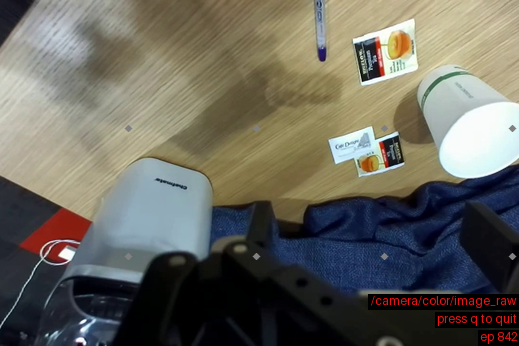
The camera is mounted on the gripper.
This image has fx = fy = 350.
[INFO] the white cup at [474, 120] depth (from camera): 31.6 cm.
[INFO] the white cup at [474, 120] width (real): 12.1 cm.
